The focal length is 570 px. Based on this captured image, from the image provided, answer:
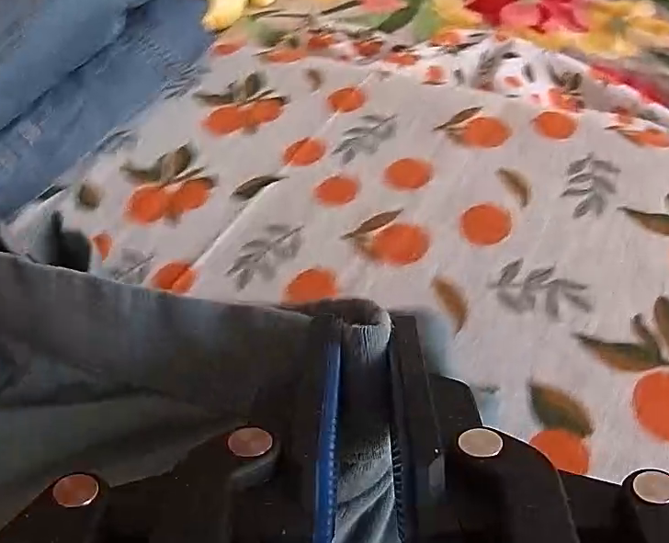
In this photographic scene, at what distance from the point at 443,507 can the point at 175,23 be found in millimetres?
325

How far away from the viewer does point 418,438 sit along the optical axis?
82 mm

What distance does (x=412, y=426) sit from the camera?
0.279 feet

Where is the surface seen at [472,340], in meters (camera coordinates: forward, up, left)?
(0.193, -0.025, -0.048)

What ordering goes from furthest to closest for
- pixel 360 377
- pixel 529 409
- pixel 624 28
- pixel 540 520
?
pixel 624 28
pixel 529 409
pixel 360 377
pixel 540 520

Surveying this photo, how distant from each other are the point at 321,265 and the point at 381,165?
2.35 inches

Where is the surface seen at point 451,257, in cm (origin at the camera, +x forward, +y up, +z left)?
(21.7, 0.5, -4.5)

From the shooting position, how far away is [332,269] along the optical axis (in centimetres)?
22.4

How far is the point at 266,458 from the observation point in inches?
3.05

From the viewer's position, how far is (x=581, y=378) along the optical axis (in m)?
0.17

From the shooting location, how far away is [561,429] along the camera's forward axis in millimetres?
166

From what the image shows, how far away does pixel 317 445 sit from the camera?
0.08 meters

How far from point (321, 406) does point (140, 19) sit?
0.30 meters

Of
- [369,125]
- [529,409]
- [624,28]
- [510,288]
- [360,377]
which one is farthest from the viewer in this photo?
[624,28]

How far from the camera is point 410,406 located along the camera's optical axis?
9.0 cm

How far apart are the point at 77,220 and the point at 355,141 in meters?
0.15

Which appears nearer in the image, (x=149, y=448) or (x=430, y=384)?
(x=430, y=384)

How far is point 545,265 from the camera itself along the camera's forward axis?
0.21 metres

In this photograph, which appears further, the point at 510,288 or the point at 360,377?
the point at 510,288

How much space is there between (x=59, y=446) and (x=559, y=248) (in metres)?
0.19

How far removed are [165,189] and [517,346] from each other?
18.1 cm

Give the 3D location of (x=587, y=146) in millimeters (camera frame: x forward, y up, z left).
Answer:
(236, 55, -115)

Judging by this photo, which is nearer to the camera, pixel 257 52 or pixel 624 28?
pixel 257 52
